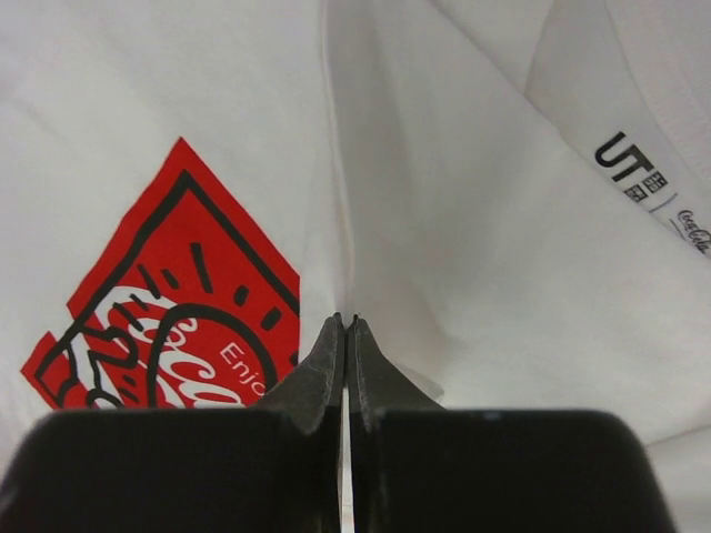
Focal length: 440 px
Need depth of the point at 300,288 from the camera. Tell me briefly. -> It's 192 mm away.
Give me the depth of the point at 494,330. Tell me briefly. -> Looks like 165 mm.
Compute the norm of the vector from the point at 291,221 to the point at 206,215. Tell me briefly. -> My estimate is 45 mm.
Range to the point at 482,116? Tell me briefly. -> About 140 mm.
